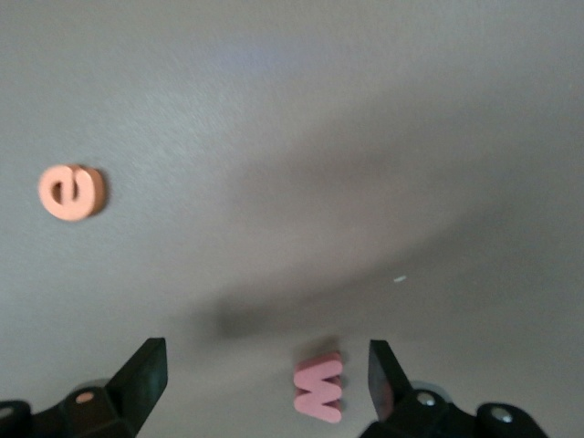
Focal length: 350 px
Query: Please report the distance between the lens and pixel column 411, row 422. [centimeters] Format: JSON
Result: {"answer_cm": 9.5}
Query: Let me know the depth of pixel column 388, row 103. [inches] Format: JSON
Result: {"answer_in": 6.2}
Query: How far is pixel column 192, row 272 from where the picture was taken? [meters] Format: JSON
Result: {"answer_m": 0.174}
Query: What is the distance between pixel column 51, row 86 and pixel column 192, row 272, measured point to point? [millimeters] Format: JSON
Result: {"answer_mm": 106}
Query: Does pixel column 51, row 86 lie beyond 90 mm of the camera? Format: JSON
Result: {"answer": true}
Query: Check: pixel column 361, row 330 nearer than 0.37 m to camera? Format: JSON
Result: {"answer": true}
